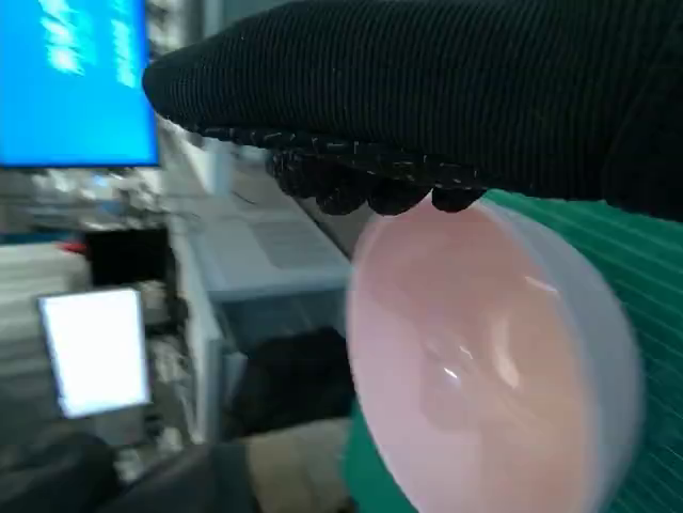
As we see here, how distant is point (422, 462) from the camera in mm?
263

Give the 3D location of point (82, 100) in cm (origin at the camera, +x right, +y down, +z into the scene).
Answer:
(-58.2, -34.8, 96.3)

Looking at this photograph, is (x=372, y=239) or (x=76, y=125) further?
(x=76, y=125)

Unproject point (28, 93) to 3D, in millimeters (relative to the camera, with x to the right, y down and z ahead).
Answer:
(-672, -347, 920)

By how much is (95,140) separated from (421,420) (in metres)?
1.02

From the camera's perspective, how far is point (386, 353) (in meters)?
0.30

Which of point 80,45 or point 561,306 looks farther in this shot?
point 80,45

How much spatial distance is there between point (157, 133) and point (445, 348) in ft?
3.24

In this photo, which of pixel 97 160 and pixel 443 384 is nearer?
pixel 443 384

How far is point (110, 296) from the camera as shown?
5.585 ft

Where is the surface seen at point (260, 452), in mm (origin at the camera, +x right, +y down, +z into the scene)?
(-118, 293, 634)

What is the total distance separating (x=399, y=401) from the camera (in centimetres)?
29.0

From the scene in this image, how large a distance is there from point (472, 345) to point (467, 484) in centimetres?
8.2

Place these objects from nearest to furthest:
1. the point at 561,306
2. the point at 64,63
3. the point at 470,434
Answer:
the point at 561,306, the point at 470,434, the point at 64,63

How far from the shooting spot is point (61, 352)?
1.70 meters

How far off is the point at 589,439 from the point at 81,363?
2.01 meters

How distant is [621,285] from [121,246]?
6.433 ft

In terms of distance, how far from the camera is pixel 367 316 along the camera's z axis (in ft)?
0.97

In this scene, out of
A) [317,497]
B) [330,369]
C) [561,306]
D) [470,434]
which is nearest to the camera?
[561,306]

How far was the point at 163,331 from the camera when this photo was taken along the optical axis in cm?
198.7

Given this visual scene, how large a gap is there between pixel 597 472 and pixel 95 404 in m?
2.13

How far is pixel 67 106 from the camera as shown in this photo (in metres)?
0.96

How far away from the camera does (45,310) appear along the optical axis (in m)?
1.62
